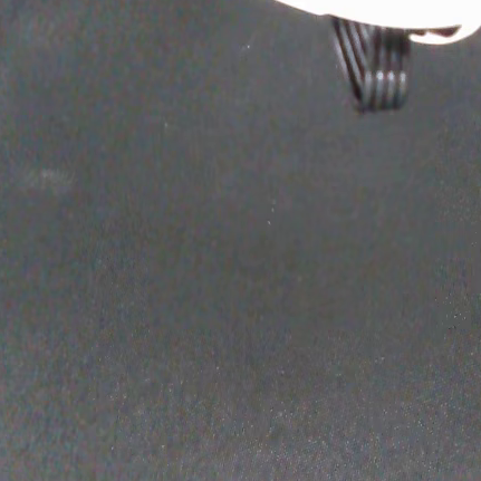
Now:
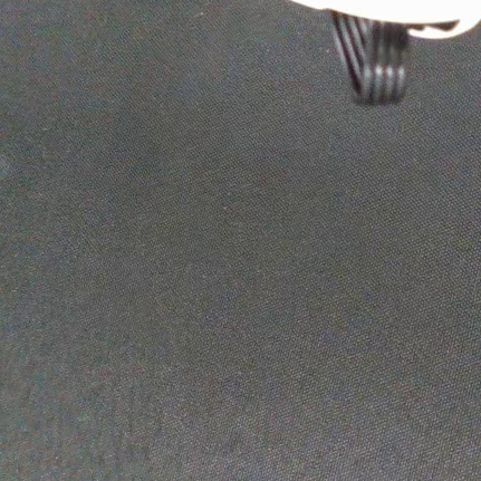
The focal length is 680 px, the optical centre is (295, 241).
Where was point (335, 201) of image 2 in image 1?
[369, 217]
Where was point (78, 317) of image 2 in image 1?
[133, 320]
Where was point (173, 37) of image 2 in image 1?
[222, 67]
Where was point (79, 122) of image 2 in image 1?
[136, 142]
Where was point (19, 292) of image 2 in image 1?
[79, 297]
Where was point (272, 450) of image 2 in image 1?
[312, 441]
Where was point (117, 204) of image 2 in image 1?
[170, 217]
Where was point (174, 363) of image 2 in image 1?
[222, 362]
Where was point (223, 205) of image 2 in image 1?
[267, 220]
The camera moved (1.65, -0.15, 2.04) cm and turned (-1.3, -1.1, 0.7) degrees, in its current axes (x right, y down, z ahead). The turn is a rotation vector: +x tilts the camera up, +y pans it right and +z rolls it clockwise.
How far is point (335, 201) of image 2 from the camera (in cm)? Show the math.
In image 1: (369, 217)
Lens distortion: small
Without the rotation = (369, 217) rotated by (1.3, 1.1, -0.7) degrees = (382, 200)
Disparity in x = 382 - 335 = 47 px
Pixels from centre = 382 - 295 = 87 px
Depth = (focal length · move right - pixels from centre · move ahead) / disparity = (680 · 1.65 - 87 · 2.04) / 47 = (1122 - 177.48) / 47 = 944.52 / 47 = 20.1 cm
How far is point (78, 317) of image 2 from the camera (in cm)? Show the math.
In image 1: (133, 320)
Lens distortion: small
Without the rotation = (133, 320) rotated by (1.3, 1.1, -0.7) degrees = (148, 306)
Disparity in x = 148 - 78 = 70 px
Pixels from centre = 148 - 295 = -147 px
Depth = (focal length · move right - pixels from centre · move ahead) / disparity = (680 · 1.65 - (-147) · 2.04) / 70 = (1122 - (-299.88)) / 70 = 1421.88 / 70 = 20.3 cm
